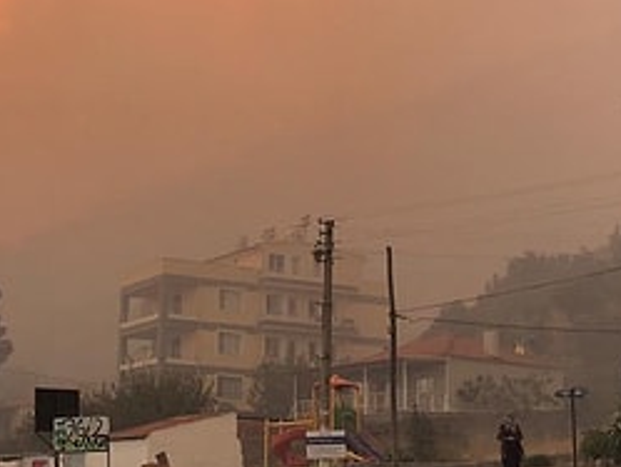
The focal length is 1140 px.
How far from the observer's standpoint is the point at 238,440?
48572 mm

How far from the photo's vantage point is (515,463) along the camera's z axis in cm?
2741

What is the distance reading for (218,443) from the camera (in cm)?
4782

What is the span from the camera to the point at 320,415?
45596 millimetres

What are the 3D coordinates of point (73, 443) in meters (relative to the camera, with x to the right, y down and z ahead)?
(-4.08, 3.60, 19.44)

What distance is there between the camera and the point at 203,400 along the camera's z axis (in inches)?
2486

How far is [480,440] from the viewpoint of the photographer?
73649 millimetres

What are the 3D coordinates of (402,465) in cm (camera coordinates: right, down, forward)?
(350, 897, 4476)

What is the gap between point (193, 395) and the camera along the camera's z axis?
206 ft

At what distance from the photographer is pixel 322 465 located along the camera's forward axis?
132 feet

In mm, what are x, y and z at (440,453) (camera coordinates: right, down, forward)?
(6898, 11844, 62577)

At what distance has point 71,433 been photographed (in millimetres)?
19538
